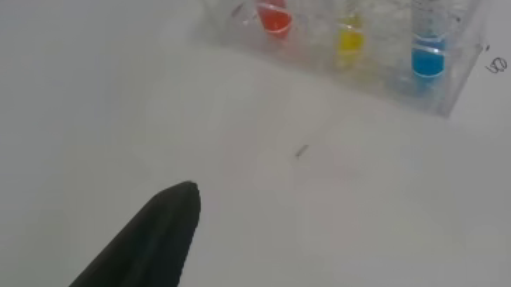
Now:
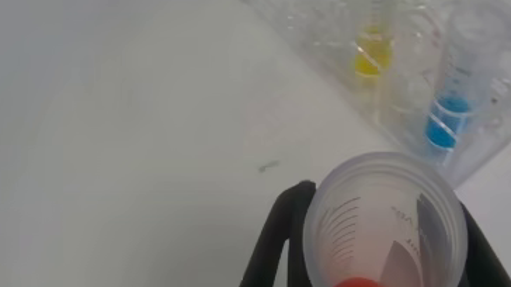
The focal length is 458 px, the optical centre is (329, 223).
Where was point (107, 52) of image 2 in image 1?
[130, 121]
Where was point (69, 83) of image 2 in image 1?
[110, 155]
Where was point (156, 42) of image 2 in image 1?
[167, 98]
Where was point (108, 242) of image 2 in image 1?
[201, 255]
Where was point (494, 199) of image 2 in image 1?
[485, 101]
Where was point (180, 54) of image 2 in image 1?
[191, 99]
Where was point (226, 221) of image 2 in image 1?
[289, 200]
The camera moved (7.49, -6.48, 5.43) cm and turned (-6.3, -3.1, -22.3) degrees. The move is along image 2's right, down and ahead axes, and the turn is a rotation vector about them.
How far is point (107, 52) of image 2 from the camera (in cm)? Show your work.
In image 1: (130, 121)
Lens distortion: small
With the camera's turn undone = (130, 121) rotated by (6.3, 3.1, 22.3) degrees = (215, 5)
Disparity in x = 215 - 107 = 108 px
Pixels from centre = 215 - 329 = -114 px
Depth = (focal length · move right - pixels from centre · move ahead) / disparity = (458 · 7.49 - (-114) · 5.43) / 108 = (3430.42 - (-619.02)) / 108 = 4049.44 / 108 = 37.5 cm
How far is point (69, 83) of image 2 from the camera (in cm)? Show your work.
In image 1: (110, 155)
Lens distortion: small
With the camera's turn undone = (110, 155) rotated by (6.3, 3.1, 22.3) degrees = (185, 31)
Disparity in x = 185 - 69 = 116 px
Pixels from centre = 185 - 329 = -144 px
Depth = (focal length · move right - pixels from centre · move ahead) / disparity = (458 · 7.49 - (-144) · 5.43) / 116 = (3430.42 - (-781.92)) / 116 = 4212.34 / 116 = 36.3 cm
